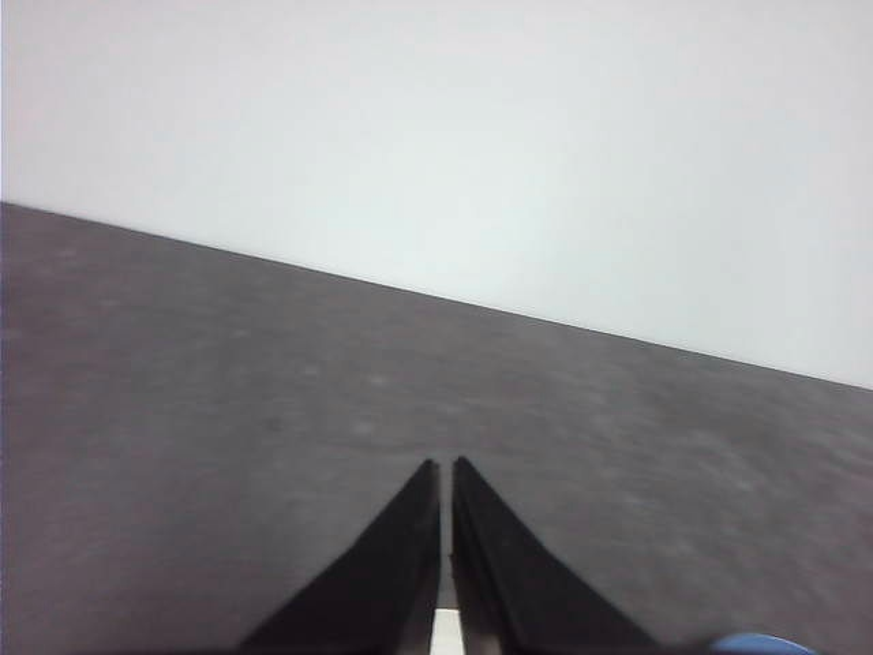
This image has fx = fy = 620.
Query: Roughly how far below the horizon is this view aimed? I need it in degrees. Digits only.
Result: 29
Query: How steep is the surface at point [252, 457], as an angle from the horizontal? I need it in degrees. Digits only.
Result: 0
